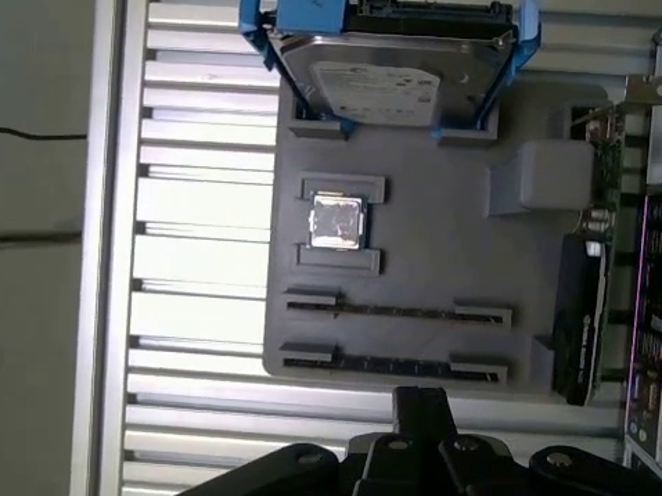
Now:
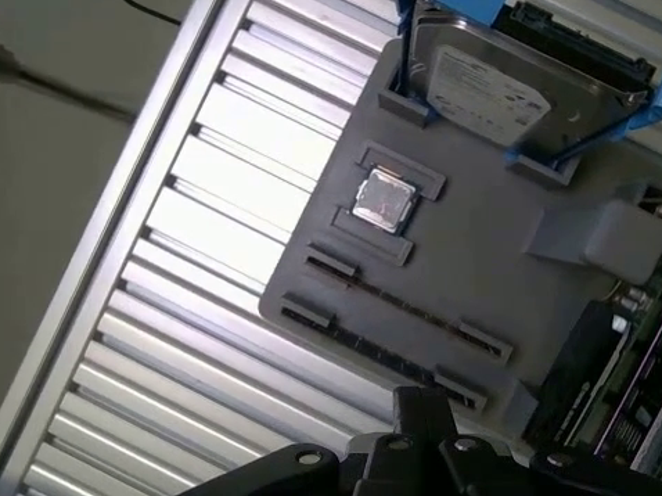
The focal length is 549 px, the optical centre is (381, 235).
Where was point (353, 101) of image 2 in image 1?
[273, 142]
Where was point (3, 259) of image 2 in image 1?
[37, 411]
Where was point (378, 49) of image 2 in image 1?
[275, 84]
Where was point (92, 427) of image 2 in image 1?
out of view
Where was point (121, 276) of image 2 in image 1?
[127, 391]
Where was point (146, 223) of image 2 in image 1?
[130, 333]
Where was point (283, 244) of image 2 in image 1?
[262, 300]
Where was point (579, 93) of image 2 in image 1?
[454, 56]
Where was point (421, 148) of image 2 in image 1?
[352, 159]
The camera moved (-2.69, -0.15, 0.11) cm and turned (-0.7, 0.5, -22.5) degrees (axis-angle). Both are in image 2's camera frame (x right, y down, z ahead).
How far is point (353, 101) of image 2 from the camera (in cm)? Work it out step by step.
In image 1: (273, 142)
Lens distortion: small
Corrected for the turn = (273, 142) rotated by (0.7, -0.5, 22.5) degrees = (313, 100)
Disparity in x = 313 - 353 = -40 px
Pixels from centre = 313 - 381 = -68 px
Depth = (focal length * move right - pixels from centre * move ahead) / disparity = (549 * (-2.69) - (-68) * 0.11) / (-40) = (-1476.81 - (-7.48)) / (-40) = -1469.33 / (-40) = 36.7 cm
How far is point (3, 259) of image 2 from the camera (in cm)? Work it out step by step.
In image 1: (37, 411)
Lens distortion: small
Corrected for the turn = (37, 411) rotated by (0.7, -0.5, 22.5) degrees = (-9, 259)
Disparity in x = -9 - 3 = -12 px
Pixels from centre = -9 - 381 = -390 px
Depth = (focal length * move right - pixels from centre * move ahead) / disparity = (549 * (-2.69) - (-390) * 0.11) / (-12) = (-1476.81 - (-42.9)) / (-12) = -1433.91 / (-12) = 119.5 cm
